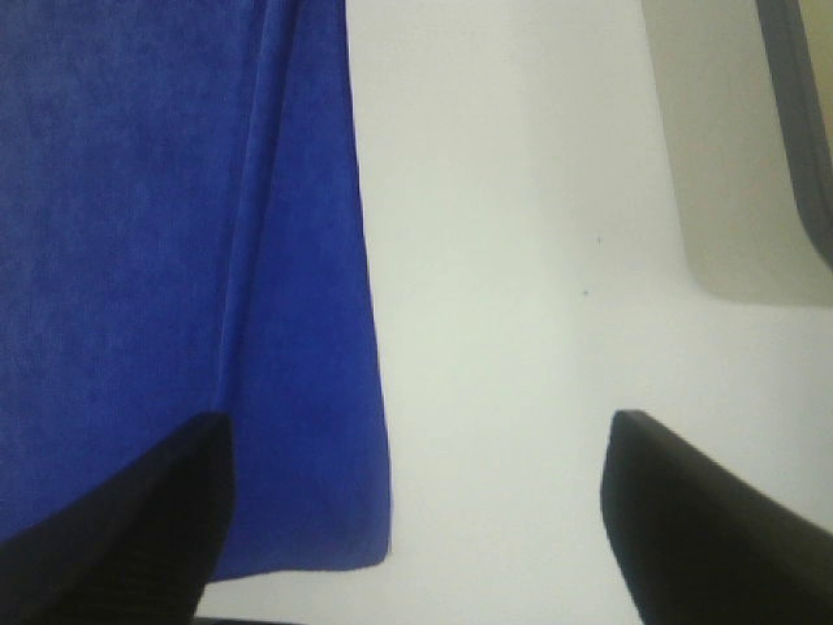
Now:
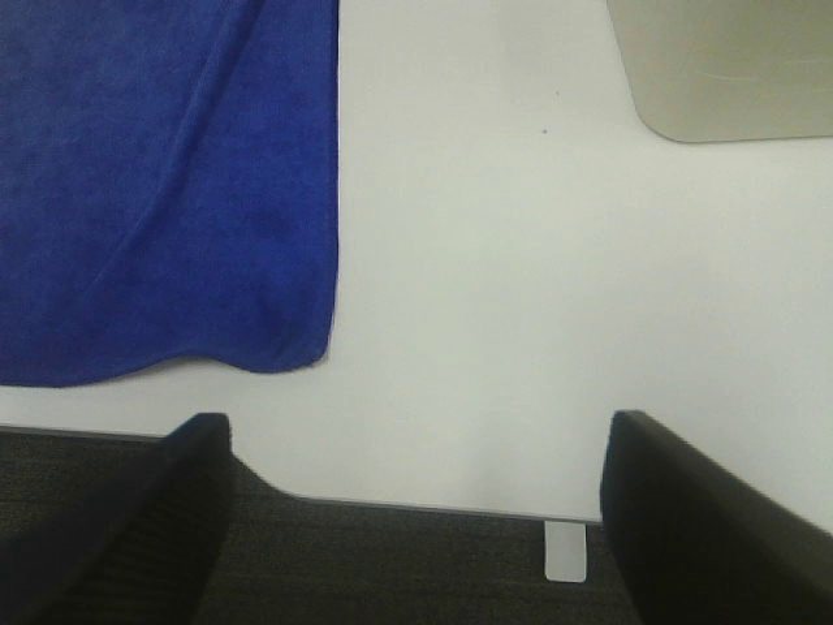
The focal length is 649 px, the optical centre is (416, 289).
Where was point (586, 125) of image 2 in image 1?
[625, 282]
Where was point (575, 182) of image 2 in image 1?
[613, 356]
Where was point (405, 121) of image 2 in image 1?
[437, 289]
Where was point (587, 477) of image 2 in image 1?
out of view
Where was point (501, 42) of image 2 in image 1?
[533, 174]
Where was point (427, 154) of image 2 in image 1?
[462, 328]
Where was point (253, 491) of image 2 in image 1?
out of view
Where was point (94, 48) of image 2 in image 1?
[120, 224]
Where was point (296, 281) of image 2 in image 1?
[353, 482]
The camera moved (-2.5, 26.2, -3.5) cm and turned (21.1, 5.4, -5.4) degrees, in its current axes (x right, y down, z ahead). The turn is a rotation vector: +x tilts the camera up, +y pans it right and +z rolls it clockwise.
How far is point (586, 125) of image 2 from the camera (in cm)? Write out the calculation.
In image 1: (625, 282)
Lens distortion: small
With the camera's turn undone = (625, 282) rotated by (-21.1, -5.4, 5.4) degrees = (559, 547)
Shift in y = 547 − 125 = 422 px
Pixels from centre = 547 − 289 = 258 px
Depth = (focal length × move down − pixels from centre × move ahead) / shift = (649 × 26.2 − 258 × (-3.5)) / 422 = (17003.8 − (-903)) / 422 = 17906.8 / 422 = 42.4 cm
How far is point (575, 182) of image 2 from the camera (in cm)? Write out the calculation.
In image 1: (613, 356)
Lens distortion: small
With the camera's turn undone = (613, 356) rotated by (-21.1, -5.4, 5.4) degrees = (547, 632)
Shift in y = 632 − 182 = 450 px
Pixels from centre = 632 − 289 = 343 px
Depth = (focal length × move down − pixels from centre × move ahead) / shift = (649 × 26.2 − 343 × (-3.5)) / 450 = (17003.8 − (-1200.5)) / 450 = 18204.3 / 450 = 40.5 cm
